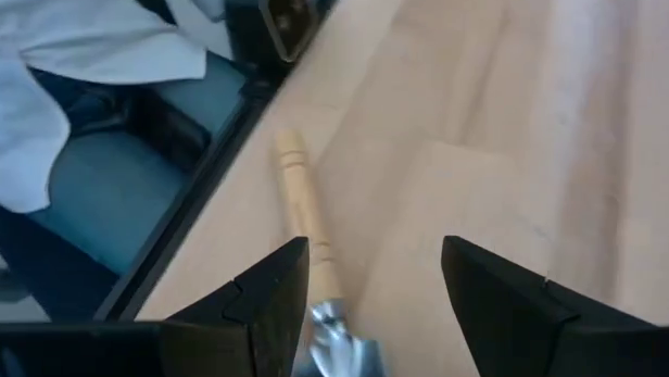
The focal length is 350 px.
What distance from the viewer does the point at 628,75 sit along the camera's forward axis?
18.2 centimetres

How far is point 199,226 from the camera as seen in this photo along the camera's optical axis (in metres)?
0.178

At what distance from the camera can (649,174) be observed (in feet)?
0.507

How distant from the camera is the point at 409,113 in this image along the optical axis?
7.55 inches

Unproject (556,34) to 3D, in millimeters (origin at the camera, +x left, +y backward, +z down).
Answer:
(-131, -203, -91)

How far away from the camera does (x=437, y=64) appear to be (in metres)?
0.206

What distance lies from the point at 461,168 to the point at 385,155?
3.8 cm

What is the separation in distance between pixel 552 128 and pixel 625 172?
3.7cm

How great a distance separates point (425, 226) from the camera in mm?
159

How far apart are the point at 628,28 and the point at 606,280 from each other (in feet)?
0.503

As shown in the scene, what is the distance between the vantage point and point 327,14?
0.244 m

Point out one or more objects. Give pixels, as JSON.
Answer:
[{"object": "trowel", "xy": [316, 263]}]

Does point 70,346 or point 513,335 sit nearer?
point 70,346

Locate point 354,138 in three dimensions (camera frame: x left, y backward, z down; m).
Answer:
(-0.011, -0.189, -0.027)

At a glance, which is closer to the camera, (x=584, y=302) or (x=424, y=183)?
(x=584, y=302)

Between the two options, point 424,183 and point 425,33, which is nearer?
point 424,183

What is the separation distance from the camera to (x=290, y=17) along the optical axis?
0.679 feet

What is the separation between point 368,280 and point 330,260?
0.74 inches
